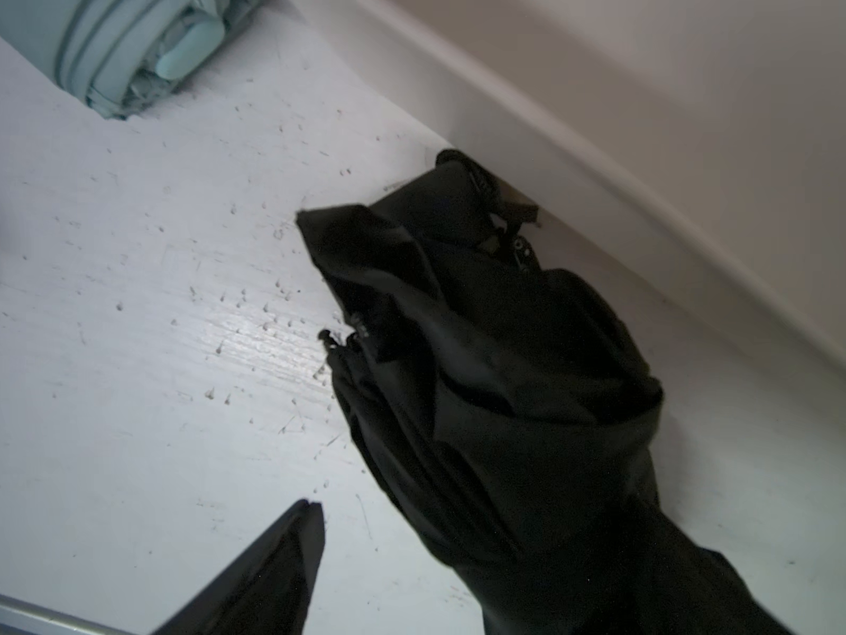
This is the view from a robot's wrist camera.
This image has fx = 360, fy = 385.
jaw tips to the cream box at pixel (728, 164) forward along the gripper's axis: 7 cm.
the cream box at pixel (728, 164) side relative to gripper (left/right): Right.
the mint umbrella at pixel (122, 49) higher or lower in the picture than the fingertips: Higher.
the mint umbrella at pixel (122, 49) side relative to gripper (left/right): Left.
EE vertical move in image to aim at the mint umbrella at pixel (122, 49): Up.
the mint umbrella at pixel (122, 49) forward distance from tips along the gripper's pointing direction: 5 cm.
